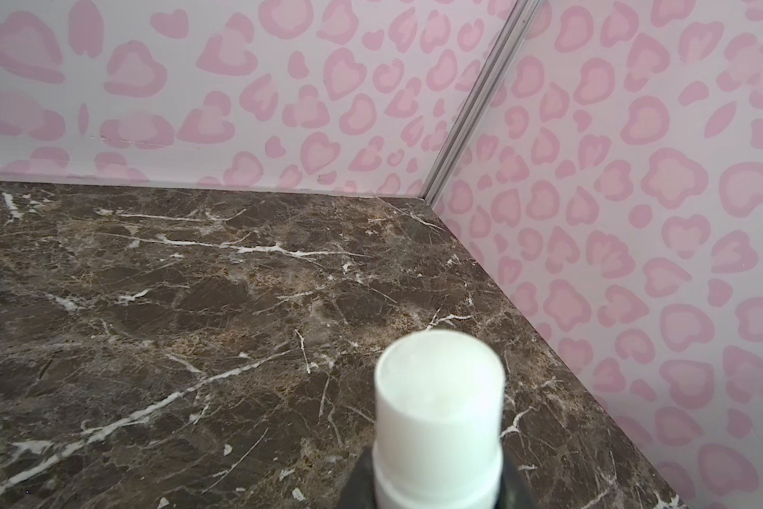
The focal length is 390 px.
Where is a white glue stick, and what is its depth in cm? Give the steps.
Position in the image: (438, 373)
Endpoints: (373, 462), (502, 465)
Apparent size = sqrt((502 - 373)^2 + (465 - 462)^2) = 129 px
Actual size: about 2.3 cm
Depth = focal length * actual size / apparent size = 390 * 2.3 / 129 = 7.0 cm
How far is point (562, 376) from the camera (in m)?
0.628
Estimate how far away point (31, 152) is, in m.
0.440
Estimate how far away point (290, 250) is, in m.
0.538
